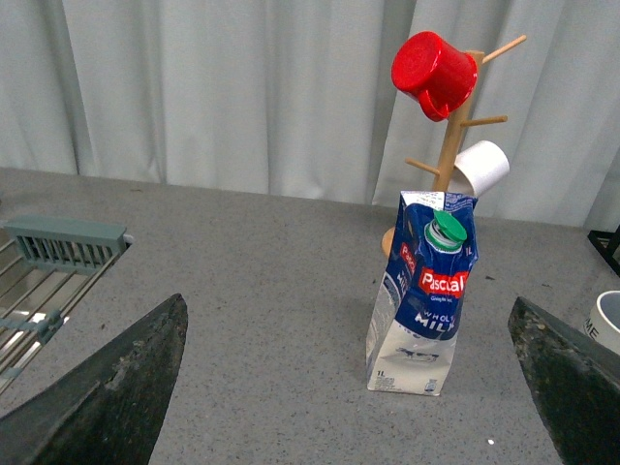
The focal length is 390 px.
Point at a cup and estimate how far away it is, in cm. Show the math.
Pixel: (480, 165)
Endpoints: (461, 153), (489, 188)
Size in the image = sqrt((489 - 461)**2 + (188 - 153)**2) = 45 px
Actual size ~ 6.1 cm
Depth = focal length * actual size / size in the image = 390 * 6.1 / 45 = 52.9 cm
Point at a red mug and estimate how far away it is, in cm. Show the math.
Pixel: (436, 73)
Endpoints: (404, 44), (464, 101)
Size in the image = sqrt((464 - 404)**2 + (101 - 44)**2) = 83 px
Actual size ~ 9.3 cm
Depth = focal length * actual size / size in the image = 390 * 9.3 / 83 = 43.7 cm
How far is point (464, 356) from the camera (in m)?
0.443
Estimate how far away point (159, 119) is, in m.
0.698
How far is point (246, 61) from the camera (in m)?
0.612
